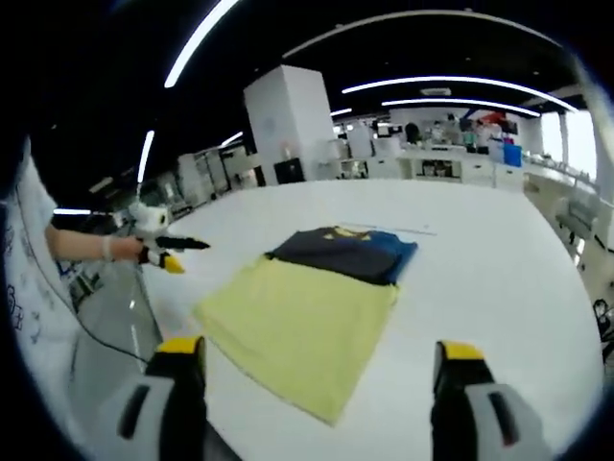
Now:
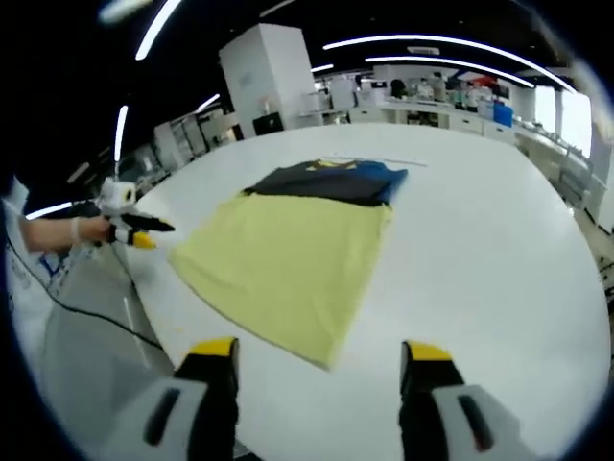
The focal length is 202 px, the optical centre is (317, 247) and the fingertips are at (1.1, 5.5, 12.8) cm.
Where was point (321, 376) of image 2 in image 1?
[326, 429]
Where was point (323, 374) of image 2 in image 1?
[328, 428]
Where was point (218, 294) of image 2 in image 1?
[242, 356]
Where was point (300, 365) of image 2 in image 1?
[310, 420]
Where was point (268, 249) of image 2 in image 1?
[287, 321]
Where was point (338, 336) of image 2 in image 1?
[342, 400]
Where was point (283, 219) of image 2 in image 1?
[301, 292]
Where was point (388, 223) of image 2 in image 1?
[394, 303]
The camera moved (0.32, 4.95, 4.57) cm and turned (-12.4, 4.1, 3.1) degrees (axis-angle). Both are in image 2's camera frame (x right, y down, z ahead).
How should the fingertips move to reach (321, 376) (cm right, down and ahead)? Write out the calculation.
Same point in image 1: (326, 429)
Lens distortion: too large to triangulate
Estimated depth ~ 14.1 cm
Right of the camera ~ 0.4 cm
Down from the camera ~ 10.5 cm
From the fingertips = (right, down, depth) - fingertips = (0.4, 10.5, 14.1) - (1.1, 5.5, 12.8) = (-0.7, 5.0, 1.3) cm
Would closing now pinch that exact spot? no
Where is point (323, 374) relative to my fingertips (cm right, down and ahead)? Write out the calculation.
Same point in image 1: (328, 428)
Lens distortion: too large to triangulate
Estimated depth ~ 14.2 cm
Right of the camera ~ 0.5 cm
Down from the camera ~ 10.4 cm
From the fingertips = (right, down, depth) - fingertips = (0.5, 10.4, 14.2) - (1.1, 5.5, 12.8) = (-0.6, 4.9, 1.4) cm
Would closing now pinch that exact spot? no
